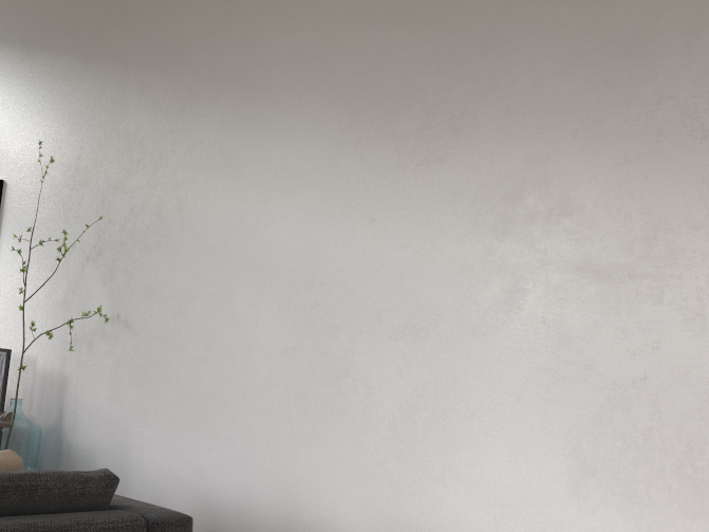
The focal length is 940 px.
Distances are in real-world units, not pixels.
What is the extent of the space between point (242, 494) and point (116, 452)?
3.29 ft

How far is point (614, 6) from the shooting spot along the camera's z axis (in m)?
3.62

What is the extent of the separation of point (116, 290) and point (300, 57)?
1712mm

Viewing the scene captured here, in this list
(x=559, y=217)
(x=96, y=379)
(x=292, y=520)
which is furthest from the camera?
(x=96, y=379)

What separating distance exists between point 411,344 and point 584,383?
32.2 inches

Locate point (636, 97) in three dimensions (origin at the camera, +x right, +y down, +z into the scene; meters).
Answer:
(1.05, -0.62, 3.50)

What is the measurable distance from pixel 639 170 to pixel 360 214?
4.32 ft

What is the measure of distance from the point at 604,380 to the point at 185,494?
7.68 feet

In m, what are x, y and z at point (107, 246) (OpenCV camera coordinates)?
(-1.42, -0.11, 5.44)

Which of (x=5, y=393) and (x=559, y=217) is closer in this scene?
(x=559, y=217)

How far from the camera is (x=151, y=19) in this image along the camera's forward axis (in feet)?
18.0

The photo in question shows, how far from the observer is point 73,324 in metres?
5.55

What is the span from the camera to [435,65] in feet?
13.5

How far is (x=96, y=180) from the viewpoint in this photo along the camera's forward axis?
560 centimetres

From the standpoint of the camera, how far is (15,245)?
19.9ft

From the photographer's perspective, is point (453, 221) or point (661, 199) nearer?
point (661, 199)

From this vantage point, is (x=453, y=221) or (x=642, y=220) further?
(x=453, y=221)

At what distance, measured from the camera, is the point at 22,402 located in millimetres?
5763

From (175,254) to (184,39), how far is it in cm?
120

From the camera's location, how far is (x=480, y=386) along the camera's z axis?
373cm

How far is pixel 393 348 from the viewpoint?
4036 millimetres

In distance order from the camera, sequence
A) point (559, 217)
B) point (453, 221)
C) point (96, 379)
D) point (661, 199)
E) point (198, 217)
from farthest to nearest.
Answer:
point (96, 379) → point (198, 217) → point (453, 221) → point (559, 217) → point (661, 199)

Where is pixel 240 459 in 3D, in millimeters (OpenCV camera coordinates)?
(-554, 939, 4518)
